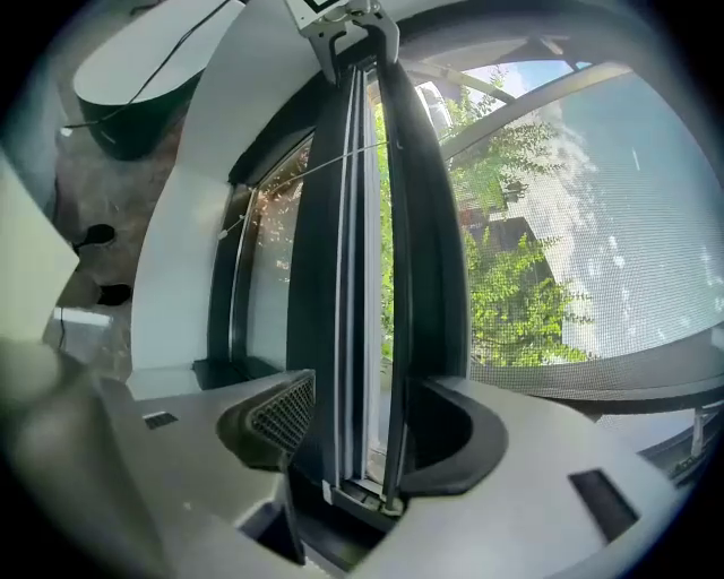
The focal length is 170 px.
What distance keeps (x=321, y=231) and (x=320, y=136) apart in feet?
0.554

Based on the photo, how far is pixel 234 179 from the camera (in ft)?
1.759

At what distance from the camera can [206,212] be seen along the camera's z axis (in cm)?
49.8

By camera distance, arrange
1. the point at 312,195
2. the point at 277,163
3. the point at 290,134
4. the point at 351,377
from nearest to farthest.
1. the point at 351,377
2. the point at 312,195
3. the point at 290,134
4. the point at 277,163

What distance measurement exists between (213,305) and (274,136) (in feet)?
1.983

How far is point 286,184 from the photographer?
0.494m

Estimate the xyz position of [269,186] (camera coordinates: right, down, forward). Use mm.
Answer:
(-345, -384, 556)

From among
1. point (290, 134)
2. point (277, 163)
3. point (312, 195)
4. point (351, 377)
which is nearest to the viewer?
point (351, 377)

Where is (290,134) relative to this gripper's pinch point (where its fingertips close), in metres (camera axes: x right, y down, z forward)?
(-0.206, -0.518, 0.292)

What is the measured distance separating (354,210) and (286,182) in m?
0.510

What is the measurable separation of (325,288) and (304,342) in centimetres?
5.4

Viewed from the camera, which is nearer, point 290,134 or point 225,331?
point 290,134

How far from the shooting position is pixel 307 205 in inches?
6.83

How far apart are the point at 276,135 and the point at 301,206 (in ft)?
1.534

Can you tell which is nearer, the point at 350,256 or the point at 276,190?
the point at 350,256

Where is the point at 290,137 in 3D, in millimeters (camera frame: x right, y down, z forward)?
(-217, -463, 410)

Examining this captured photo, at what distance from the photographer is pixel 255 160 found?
1.554 ft

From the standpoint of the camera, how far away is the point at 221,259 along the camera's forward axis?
1.735 feet

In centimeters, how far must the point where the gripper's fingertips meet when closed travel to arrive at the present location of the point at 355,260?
8.2

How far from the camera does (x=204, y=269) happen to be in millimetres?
497

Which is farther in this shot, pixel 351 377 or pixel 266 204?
pixel 266 204

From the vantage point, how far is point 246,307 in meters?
0.552

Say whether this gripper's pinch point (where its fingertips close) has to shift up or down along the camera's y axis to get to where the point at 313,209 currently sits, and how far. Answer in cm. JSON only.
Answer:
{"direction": "up", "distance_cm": 13.1}

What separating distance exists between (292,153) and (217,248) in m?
0.434

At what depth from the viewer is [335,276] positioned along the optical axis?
134 mm

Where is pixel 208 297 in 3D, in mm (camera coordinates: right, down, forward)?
(-545, 41, 499)
